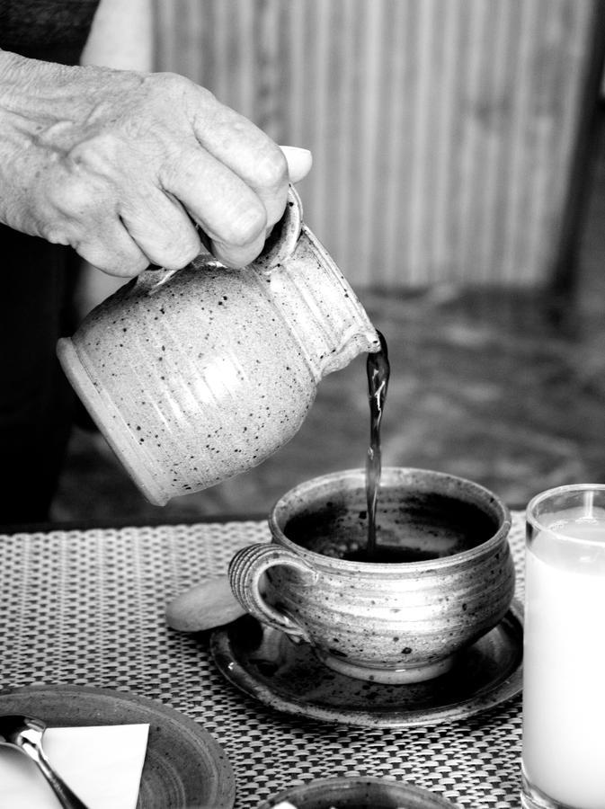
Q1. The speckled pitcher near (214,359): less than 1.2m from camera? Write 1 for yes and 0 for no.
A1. 1

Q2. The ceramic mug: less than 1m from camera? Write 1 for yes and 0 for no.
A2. 1

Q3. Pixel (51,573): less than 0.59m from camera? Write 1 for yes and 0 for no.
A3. 0

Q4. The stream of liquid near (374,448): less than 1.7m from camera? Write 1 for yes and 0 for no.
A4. 1

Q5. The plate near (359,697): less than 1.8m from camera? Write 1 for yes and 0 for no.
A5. 1

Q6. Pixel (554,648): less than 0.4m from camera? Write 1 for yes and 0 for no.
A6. 0

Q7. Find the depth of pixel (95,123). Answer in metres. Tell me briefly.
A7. 0.721m from the camera.

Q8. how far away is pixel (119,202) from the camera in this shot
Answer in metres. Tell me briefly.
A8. Estimated at 0.715m.

